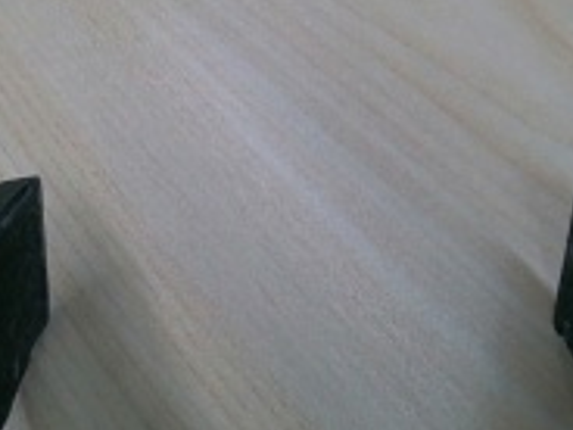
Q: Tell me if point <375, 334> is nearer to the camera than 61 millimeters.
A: no
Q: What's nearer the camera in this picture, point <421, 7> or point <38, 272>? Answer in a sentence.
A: Of point <421, 7> and point <38, 272>, the lower depth value goes to point <38, 272>.
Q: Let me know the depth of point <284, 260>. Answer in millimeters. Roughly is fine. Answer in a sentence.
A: The distance from the camera to point <284, 260> is 110 millimeters.
